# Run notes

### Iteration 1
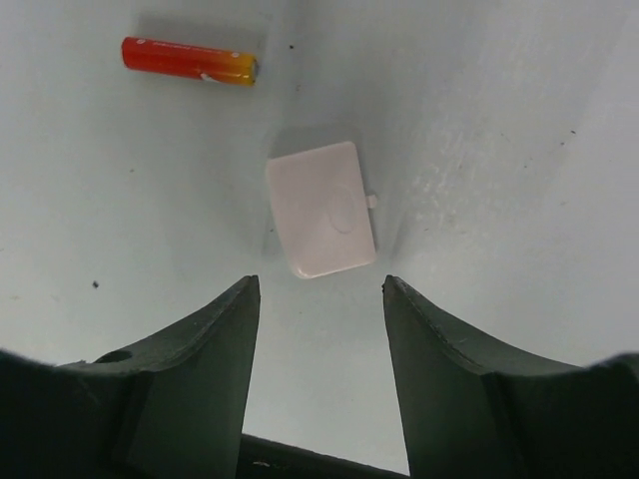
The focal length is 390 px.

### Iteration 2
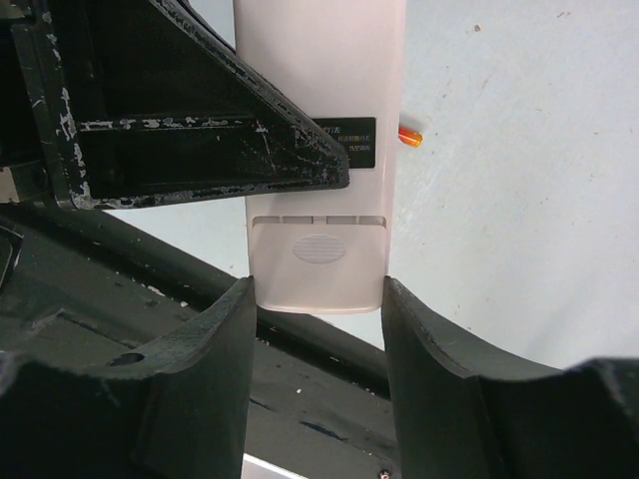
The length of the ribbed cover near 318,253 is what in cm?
1.9 centimeters.
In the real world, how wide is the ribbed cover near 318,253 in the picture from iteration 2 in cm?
1.1 centimeters.
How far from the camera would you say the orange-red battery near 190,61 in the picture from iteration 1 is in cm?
12.7 centimeters.
